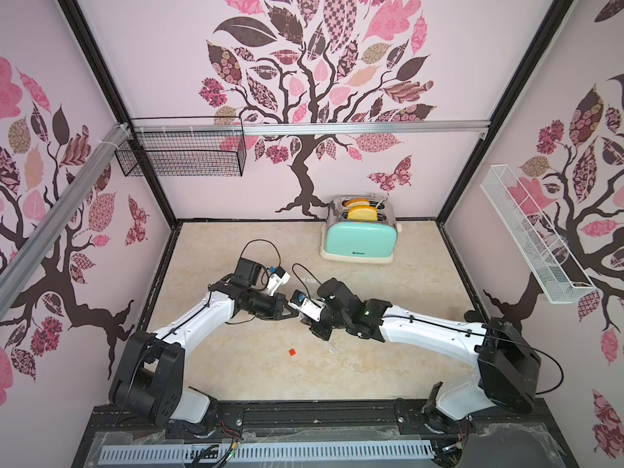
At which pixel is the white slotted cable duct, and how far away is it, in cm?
(405, 448), 71.6 cm
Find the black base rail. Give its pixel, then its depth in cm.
(365, 424), 76.0 cm
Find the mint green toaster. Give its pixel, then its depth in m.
(356, 231), 0.983 m
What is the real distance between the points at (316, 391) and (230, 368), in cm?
26.0
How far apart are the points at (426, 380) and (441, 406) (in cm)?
20.9
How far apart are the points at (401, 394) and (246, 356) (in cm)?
46.1
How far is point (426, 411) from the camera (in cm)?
67.9
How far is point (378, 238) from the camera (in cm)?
99.4
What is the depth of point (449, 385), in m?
0.635
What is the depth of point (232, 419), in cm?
75.2
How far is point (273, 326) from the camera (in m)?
0.929
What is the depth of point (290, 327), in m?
0.924
